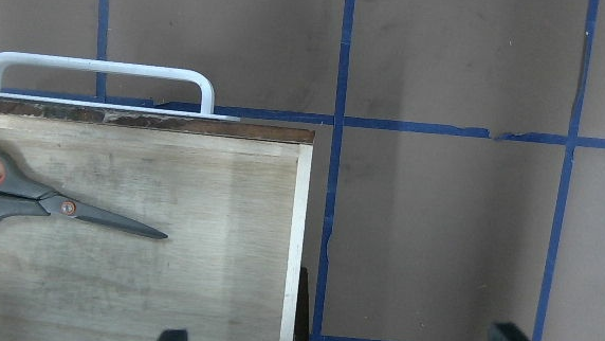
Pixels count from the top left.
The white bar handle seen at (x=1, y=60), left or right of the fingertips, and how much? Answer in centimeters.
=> 22.7 to the left
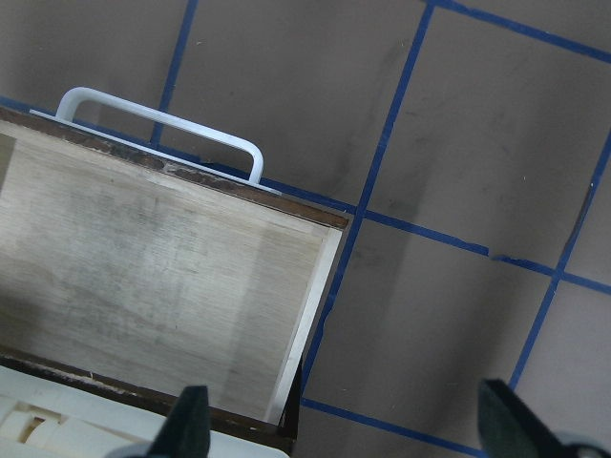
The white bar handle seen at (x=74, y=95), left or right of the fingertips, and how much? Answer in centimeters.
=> 19.7 to the left
